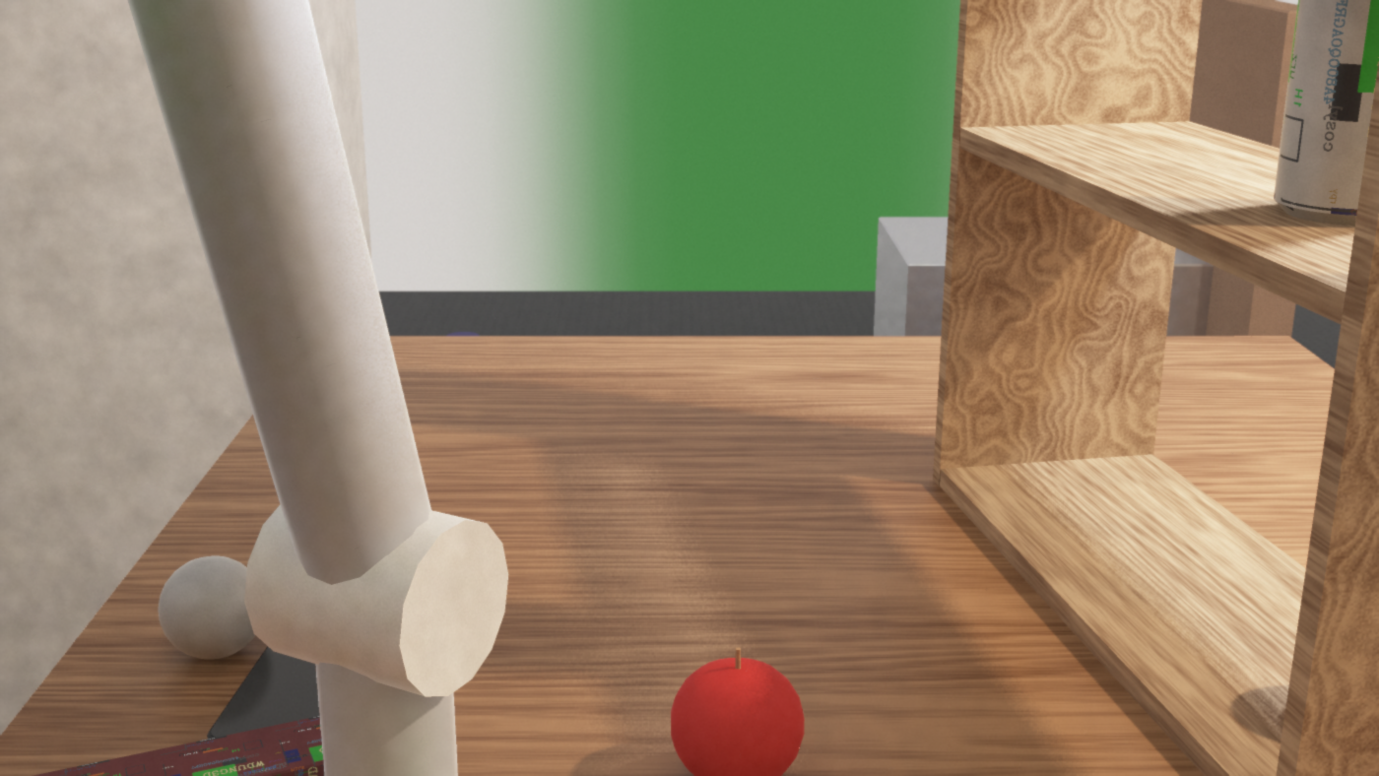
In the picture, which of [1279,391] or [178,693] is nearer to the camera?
[178,693]

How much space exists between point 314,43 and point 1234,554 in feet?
2.271

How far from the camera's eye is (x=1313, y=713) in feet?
2.134

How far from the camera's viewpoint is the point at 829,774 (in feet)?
2.423

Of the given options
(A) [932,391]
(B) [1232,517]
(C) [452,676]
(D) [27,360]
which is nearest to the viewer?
(C) [452,676]

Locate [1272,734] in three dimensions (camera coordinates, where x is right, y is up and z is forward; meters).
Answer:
(0.288, -0.171, 0.750)

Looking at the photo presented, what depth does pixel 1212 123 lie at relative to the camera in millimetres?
3403

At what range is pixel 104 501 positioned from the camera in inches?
79.02

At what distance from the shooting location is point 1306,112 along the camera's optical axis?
719 mm

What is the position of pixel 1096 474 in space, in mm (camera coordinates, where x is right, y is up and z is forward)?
(290, -61, 1080)

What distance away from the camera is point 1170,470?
1087mm

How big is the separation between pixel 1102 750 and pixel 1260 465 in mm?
452

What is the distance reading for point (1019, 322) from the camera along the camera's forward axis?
106.4 cm

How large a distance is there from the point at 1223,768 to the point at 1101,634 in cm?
13.7

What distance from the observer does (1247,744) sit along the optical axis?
0.740m

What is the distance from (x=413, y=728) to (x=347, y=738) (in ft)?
0.083

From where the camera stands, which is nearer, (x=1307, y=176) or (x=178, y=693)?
(x=1307, y=176)

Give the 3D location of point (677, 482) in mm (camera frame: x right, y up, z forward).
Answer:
(-9, -68, 1099)

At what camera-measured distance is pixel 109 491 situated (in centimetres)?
200.3

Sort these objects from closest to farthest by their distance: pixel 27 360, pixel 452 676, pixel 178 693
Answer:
pixel 452 676 < pixel 178 693 < pixel 27 360

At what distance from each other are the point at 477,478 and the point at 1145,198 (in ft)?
1.739

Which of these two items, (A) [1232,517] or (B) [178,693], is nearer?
(B) [178,693]

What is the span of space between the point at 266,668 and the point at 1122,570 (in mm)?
506
